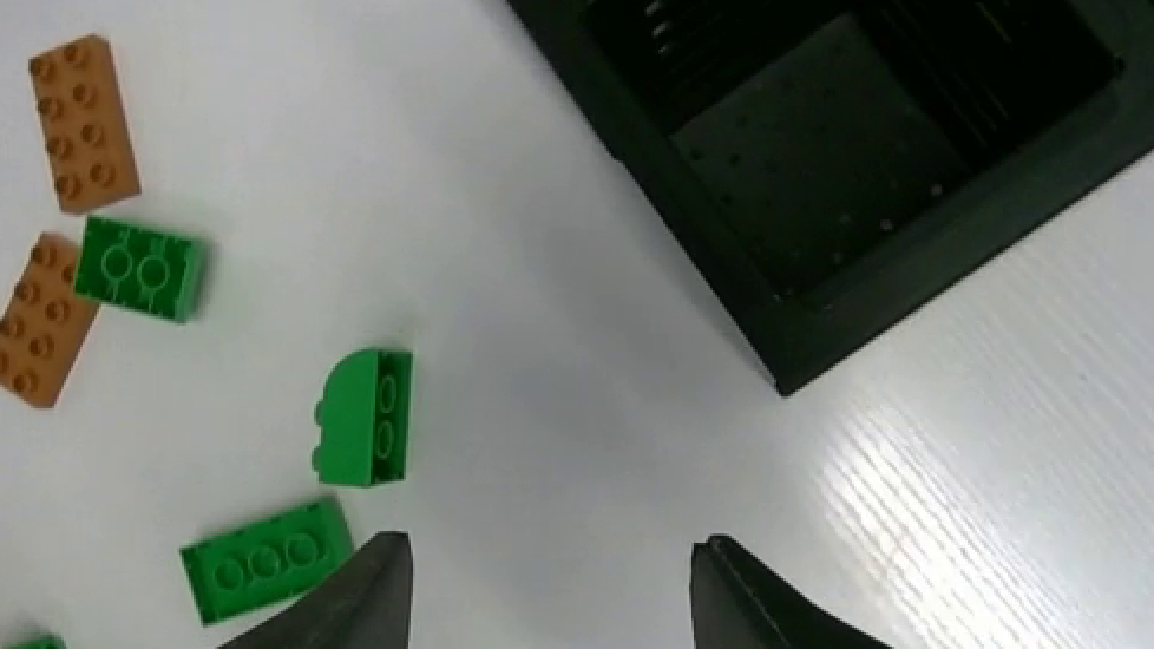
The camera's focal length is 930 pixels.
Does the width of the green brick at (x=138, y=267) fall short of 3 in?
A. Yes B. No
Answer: A
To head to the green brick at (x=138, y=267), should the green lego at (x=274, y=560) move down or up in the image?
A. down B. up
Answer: B
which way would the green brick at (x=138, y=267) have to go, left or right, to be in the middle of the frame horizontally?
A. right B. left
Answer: A
